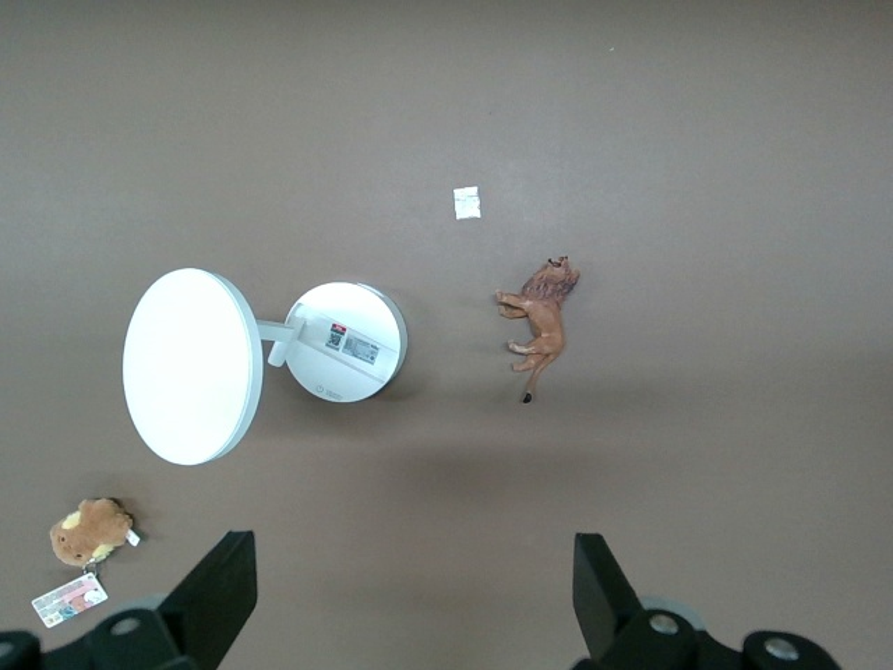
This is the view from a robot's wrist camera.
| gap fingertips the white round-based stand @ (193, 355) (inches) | 8.5 |
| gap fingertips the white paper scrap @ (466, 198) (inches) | 16.5 |
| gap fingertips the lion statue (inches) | 15.0 |
